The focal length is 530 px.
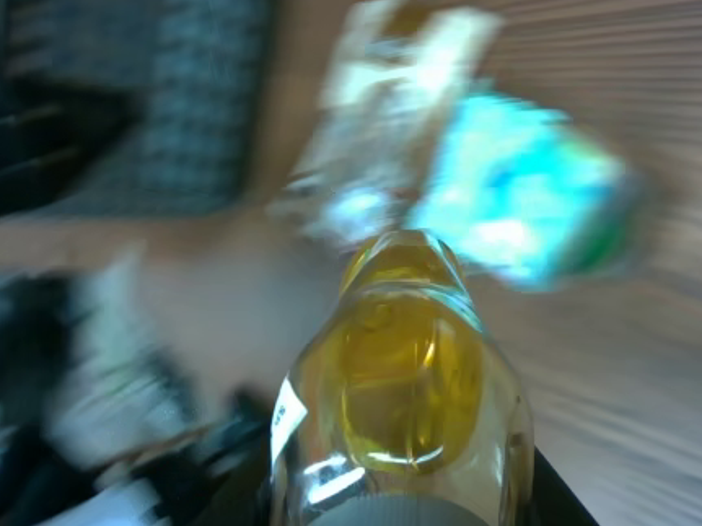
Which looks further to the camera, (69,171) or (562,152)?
(69,171)

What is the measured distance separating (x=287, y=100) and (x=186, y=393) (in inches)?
17.07

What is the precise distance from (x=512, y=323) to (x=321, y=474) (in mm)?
332

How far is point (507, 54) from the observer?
393mm

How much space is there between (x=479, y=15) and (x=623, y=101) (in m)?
0.147

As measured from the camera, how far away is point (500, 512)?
64 mm

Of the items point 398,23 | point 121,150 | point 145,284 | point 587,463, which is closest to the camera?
point 587,463

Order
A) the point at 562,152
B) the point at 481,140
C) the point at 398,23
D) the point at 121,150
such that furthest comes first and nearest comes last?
1. the point at 121,150
2. the point at 398,23
3. the point at 481,140
4. the point at 562,152

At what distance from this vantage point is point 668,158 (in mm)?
303

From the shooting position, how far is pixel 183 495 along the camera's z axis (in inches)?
17.30

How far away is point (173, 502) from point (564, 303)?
1.113 ft

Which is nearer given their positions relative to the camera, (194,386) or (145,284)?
(194,386)

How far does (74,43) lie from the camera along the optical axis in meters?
0.469

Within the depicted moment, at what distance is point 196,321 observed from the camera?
0.758 m

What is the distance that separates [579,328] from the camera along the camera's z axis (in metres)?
0.343

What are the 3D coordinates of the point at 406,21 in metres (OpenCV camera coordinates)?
(0.048, -0.206, 0.450)

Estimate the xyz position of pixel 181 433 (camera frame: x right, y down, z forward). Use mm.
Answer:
(-237, 243, 778)

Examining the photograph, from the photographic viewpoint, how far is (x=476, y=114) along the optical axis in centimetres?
37.8

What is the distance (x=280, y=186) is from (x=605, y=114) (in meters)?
0.373

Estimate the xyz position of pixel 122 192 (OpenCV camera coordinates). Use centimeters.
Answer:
(-22.1, -6.9, 54.8)

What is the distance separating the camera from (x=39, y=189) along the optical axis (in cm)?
27.4

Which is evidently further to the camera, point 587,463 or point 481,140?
point 481,140

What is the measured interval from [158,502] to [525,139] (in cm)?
39.0
